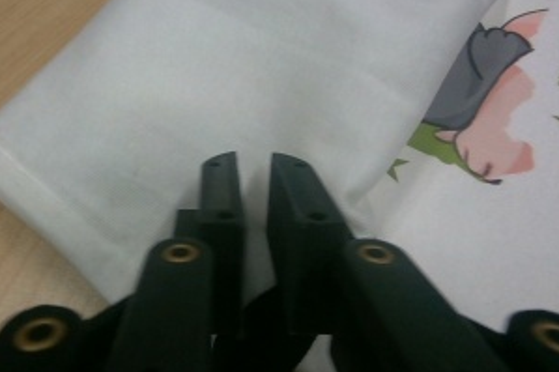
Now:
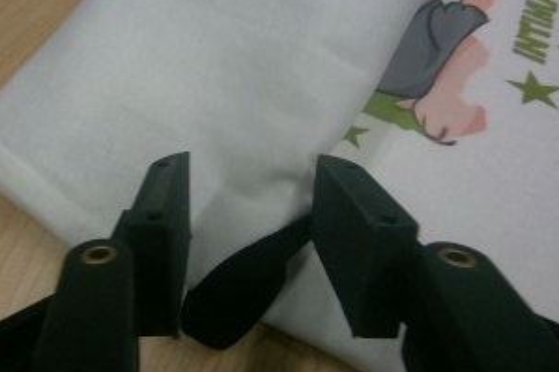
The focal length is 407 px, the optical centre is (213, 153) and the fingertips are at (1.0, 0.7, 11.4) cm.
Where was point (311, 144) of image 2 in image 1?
[352, 180]
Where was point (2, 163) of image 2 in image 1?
[16, 179]
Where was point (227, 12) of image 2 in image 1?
[260, 25]
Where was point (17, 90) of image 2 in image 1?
[31, 96]
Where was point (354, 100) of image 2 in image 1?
[400, 132]
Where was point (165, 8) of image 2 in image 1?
[194, 17]
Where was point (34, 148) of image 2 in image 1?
[52, 165]
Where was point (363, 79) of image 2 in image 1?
[410, 110]
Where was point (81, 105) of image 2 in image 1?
[105, 121]
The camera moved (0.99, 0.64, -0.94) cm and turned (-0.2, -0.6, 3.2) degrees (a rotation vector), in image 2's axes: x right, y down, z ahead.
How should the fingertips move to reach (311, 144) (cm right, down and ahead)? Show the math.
Match in image 1: (352, 180)
Lens distortion: small
Corrected for the turn = (352, 180) rotated by (0.2, 0.6, -3.2) degrees = (358, 171)
Parallax in x = 358 − 311 = 47 px
Pixels from centre = 358 − 213 = 145 px
Depth = (focal length × move right − pixels from centre × move ahead) / parallax = (407 × 0.99 − 145 × (-0.94)) / 47 = (402.93 − (-136.3)) / 47 = 539.23 / 47 = 11.5 cm
Right of the camera = (x − centre x) × depth / focal length = (311 − 213) × 11.5 / 407 = 2.8 cm
Down from the camera = (y − centre y) × depth / focal length = (144 − 153) × 11.5 / 407 = -0.3 cm
From the fingertips = (right, down, depth) − fingertips = (2.8, -0.3, 11.5) − (1.0, 0.7, 11.4) = (1.8, -1.0, 0.1) cm
If I closed now, would that point be between the fingertips? yes
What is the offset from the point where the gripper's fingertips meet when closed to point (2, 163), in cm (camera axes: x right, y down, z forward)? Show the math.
Match in image 1: (16, 179)
Lens distortion: small
Corrected for the turn = (16, 179) rotated by (0.2, 0.6, -3.2) degrees = (23, 188)
Parallax in y = 188 − 163 = 25 px
Pixels from centre = 188 − 153 = 35 px
Depth = (focal length × move down − pixels from centre × move ahead) / parallax = (407 × 0.64 − 35 × (-0.94)) / 25 = (260.48 − (-32.9)) / 25 = 293.38 / 25 = 11.7 cm
Right of the camera = (x − centre x) × depth / focal length = (2 − 213) × 11.7 / 407 = -6.1 cm
Down from the camera = (y − centre y) × depth / focal length = (163 − 153) × 11.7 / 407 = 0.3 cm
From the fingertips = (right, down, depth) − fingertips = (-6.1, 0.3, 11.7) − (1.0, 0.7, 11.4) = (-7.1, -0.4, 0.3) cm
If I closed now, would that point be between the fingertips? no
